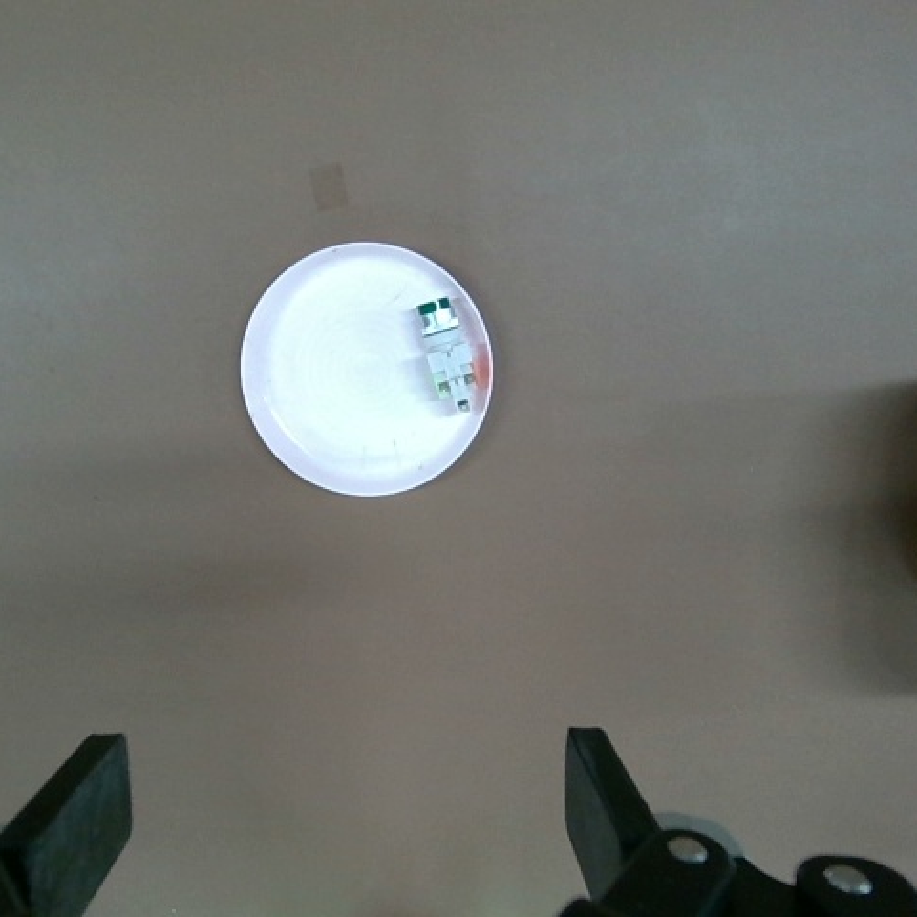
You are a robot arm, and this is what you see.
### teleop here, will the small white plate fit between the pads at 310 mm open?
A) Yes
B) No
A

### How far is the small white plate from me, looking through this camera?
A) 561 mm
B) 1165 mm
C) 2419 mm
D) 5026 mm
A

